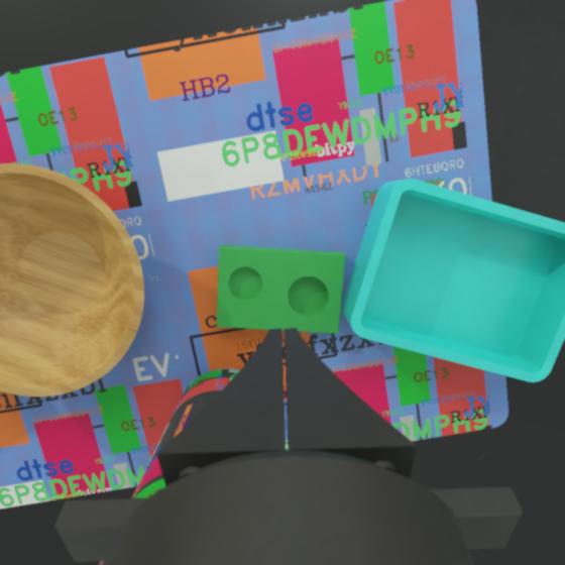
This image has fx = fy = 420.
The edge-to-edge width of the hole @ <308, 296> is 0.02 metres.
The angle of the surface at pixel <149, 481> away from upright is 1 deg.
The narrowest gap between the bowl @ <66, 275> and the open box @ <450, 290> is 0.09 metres.
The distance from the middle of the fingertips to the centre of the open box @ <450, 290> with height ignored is 0.09 metres.
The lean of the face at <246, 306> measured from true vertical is 89 deg.
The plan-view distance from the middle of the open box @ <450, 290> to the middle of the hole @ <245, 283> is 0.11 metres.
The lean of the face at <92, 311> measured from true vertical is 49 deg.
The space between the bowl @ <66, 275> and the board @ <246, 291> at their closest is 0.04 metres.
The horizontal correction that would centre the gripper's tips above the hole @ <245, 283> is 0.02 metres.
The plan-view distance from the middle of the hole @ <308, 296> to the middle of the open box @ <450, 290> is 0.08 metres.
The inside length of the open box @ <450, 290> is 0.09 metres.
